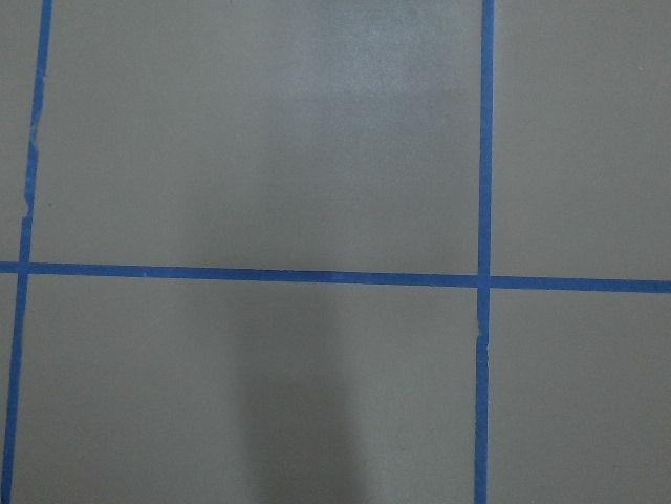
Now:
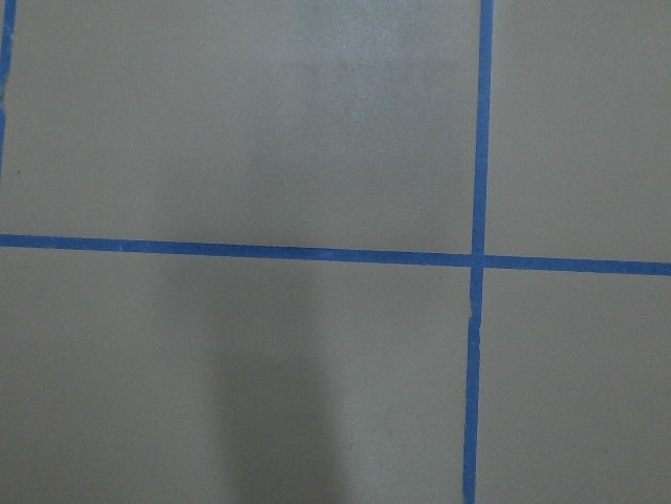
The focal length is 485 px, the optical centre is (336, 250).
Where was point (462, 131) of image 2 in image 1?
[466, 158]
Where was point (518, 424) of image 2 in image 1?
[527, 439]
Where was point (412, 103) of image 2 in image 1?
[418, 132]
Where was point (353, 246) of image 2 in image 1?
[364, 269]
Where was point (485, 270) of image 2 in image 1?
[492, 290]
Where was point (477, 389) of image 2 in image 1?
[486, 405]
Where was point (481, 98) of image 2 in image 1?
[484, 126]
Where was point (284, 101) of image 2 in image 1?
[297, 133]
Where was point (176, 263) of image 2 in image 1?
[197, 287]
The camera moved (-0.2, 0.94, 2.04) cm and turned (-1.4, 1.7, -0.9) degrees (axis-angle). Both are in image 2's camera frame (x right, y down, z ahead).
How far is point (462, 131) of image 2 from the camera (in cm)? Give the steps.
Match in image 1: (466, 158)
Lens distortion: small
Without the rotation = (466, 158) rotated by (1.4, -1.7, 0.9) degrees = (453, 148)
Parallax in y = 148 - 131 = 17 px
Pixels from centre = 148 - 250 = -102 px
Depth = (focal length * move down - pixels from centre * move ahead) / parallax = (485 * 0.94 - (-102) * 2.04) / 17 = (455.9 - (-208.08)) / 17 = 663.98 / 17 = 39.1 cm
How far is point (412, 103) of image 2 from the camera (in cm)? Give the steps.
Match in image 1: (418, 132)
Lens distortion: small
Without the rotation = (418, 132) rotated by (1.4, -1.7, 0.9) degrees = (406, 121)
Parallax in y = 121 - 103 = 18 px
Pixels from centre = 121 - 250 = -129 px
Depth = (focal length * move down - pixels from centre * move ahead) / parallax = (485 * 0.94 - (-129) * 2.04) / 18 = (455.9 - (-263.16)) / 18 = 719.06 / 18 = 39.9 cm
